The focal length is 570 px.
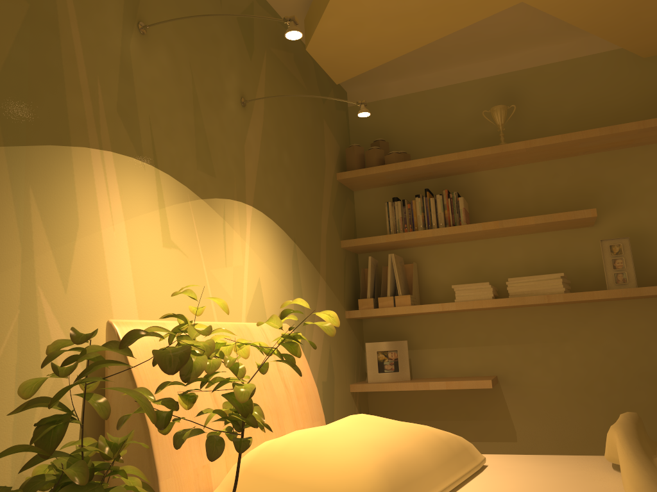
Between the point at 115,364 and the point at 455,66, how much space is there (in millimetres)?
3176

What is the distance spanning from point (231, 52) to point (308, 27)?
1.58ft

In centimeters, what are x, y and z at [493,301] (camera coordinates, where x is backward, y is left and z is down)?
(-289, -84, 28)

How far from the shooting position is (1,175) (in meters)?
1.23

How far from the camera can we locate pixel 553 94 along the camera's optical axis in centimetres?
321

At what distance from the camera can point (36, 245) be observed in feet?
4.25

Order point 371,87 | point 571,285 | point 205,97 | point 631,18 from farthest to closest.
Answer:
point 371,87
point 571,285
point 631,18
point 205,97

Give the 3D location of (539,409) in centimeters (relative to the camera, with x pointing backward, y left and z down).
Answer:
(-301, -112, 87)

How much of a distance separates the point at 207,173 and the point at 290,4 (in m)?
1.16

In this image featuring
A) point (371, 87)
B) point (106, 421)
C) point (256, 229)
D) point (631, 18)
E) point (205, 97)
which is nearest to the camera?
point (106, 421)

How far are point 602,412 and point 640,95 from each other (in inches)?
66.5

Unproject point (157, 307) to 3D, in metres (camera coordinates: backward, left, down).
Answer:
(-1.67, 0.50, 0.18)

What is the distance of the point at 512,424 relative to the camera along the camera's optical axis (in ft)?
10.0

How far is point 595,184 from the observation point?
3065 mm

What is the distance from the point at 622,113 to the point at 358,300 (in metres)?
1.75

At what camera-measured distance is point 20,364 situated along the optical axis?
122cm

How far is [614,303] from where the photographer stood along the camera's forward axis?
9.69 ft

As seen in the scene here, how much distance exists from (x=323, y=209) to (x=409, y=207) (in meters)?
0.51

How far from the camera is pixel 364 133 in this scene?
3.61 meters

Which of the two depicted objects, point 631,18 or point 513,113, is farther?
point 513,113

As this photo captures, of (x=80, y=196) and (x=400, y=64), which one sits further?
(x=400, y=64)

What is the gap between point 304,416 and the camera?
6.81ft
